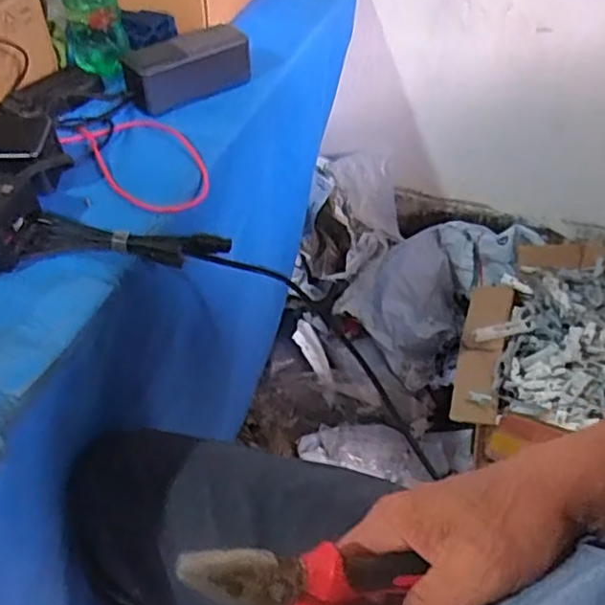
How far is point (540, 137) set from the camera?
997mm

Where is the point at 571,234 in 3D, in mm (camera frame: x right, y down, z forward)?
(434, -110, 1068)

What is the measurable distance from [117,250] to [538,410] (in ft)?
2.054

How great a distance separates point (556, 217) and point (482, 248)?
0.403ft

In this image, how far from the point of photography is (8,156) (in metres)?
0.525

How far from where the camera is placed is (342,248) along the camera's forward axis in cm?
107.8

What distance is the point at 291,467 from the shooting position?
0.514 m

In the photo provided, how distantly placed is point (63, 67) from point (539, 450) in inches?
25.67

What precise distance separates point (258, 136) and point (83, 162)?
20.8 centimetres

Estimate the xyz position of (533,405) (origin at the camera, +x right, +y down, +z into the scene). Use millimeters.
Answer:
(312, 140, 886)

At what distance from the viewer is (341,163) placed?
3.389 feet

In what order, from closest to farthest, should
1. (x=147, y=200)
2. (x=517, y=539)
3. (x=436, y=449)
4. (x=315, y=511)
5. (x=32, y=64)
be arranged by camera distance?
(x=517, y=539) < (x=315, y=511) < (x=147, y=200) < (x=32, y=64) < (x=436, y=449)

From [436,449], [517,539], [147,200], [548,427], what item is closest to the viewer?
[517,539]

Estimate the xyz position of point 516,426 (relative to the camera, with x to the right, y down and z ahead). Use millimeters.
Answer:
(284, 166, 869)

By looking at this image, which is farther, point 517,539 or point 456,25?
point 456,25

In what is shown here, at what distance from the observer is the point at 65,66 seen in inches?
28.19

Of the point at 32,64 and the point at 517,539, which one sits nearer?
the point at 517,539

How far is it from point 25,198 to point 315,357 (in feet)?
2.125

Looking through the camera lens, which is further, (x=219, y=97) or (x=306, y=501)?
(x=219, y=97)

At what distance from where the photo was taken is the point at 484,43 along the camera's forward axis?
916 mm

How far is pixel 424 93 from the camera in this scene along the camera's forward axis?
99.1cm

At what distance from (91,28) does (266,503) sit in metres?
0.529

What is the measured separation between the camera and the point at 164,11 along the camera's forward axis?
770mm
